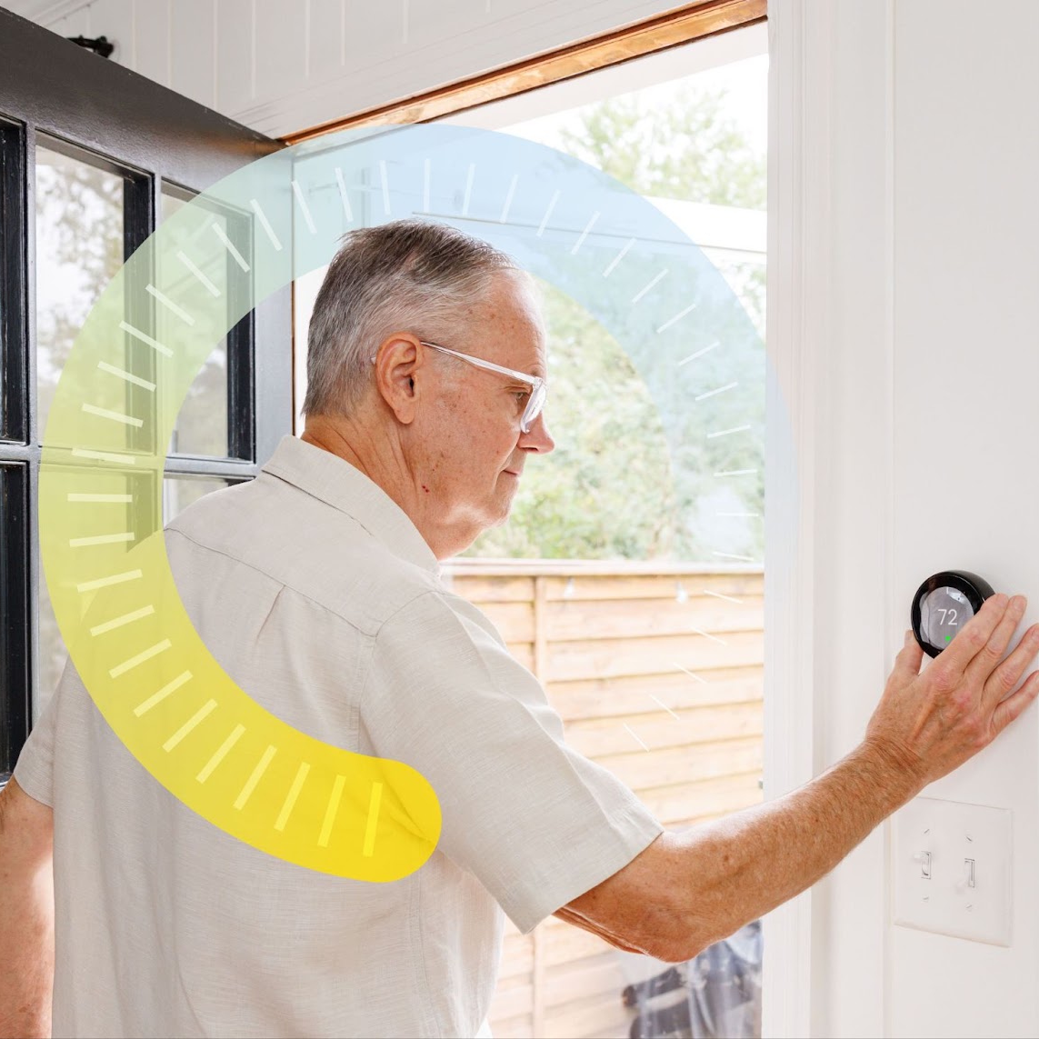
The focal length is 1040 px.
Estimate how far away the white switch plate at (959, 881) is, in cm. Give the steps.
Opposite edges: (950, 800), (950, 936)
Real span ~ 12.9 cm
Span in the image = 936 - 800 = 136 px
Depth = focal length * real span / span in the image = 1040 * 12.9 / 136 = 98.6 cm
